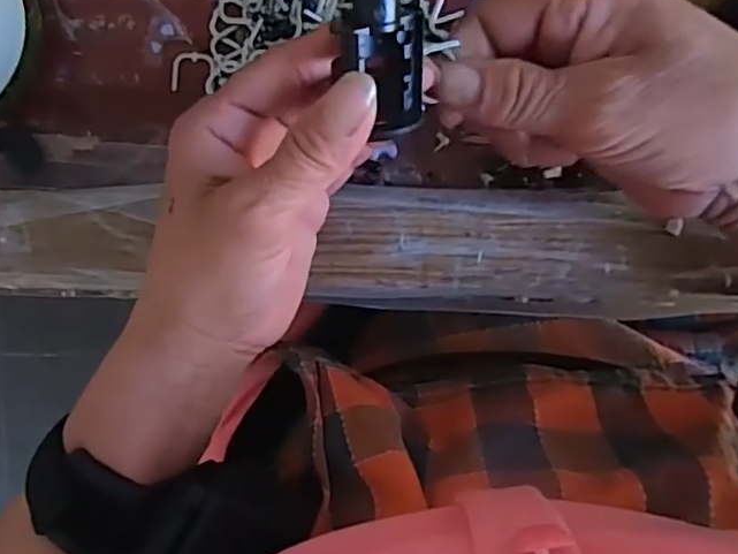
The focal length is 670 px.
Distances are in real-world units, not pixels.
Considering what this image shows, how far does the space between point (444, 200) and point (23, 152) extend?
185 millimetres

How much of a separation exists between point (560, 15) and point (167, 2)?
15.9cm

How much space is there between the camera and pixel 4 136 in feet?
0.910

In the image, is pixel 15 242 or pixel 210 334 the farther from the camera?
pixel 15 242

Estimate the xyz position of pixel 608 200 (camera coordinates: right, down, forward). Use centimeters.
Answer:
(8.9, -2.9, 27.9)

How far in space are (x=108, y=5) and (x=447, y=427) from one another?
234mm

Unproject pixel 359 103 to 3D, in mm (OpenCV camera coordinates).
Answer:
(-4, -49, 189)

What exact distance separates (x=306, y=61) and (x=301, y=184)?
43 mm

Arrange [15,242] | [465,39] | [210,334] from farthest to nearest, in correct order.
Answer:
[15,242] → [465,39] → [210,334]

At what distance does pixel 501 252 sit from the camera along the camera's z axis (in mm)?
278

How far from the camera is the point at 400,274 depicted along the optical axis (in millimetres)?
277

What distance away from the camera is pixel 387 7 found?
19.0 cm

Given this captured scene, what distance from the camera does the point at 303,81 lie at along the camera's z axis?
20.9 centimetres

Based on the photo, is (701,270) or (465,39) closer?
(465,39)

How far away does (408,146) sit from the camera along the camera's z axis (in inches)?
11.26

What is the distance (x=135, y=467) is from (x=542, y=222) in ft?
0.588

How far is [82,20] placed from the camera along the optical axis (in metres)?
0.273

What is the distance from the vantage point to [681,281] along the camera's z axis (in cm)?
28.4

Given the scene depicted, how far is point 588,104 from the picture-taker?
0.675 ft

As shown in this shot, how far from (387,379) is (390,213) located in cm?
9.7

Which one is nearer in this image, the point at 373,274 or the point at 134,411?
the point at 134,411

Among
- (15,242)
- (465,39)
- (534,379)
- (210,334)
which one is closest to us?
(210,334)

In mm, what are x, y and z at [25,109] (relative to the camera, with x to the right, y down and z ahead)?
(-154, -75, 277)
